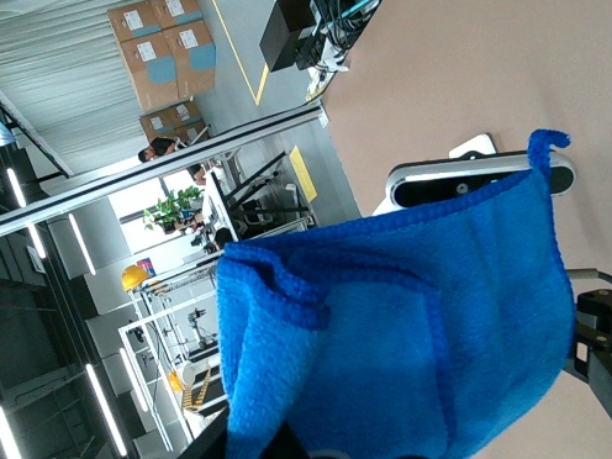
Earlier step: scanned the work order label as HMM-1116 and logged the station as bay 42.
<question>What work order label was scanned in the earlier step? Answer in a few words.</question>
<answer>Work order HMM-1116</answer>
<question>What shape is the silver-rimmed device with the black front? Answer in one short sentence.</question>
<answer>It is a long bar shape with rounded ends.</answer>
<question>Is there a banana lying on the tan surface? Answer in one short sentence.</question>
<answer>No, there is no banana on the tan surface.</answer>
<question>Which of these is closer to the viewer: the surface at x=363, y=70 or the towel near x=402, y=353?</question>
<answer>towel near x=402, y=353</answer>
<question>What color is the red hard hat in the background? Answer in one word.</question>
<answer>Yellow</answer>
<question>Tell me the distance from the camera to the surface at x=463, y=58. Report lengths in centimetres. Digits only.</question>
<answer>75.6</answer>
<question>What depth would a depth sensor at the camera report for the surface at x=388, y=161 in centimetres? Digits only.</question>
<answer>108.0</answer>
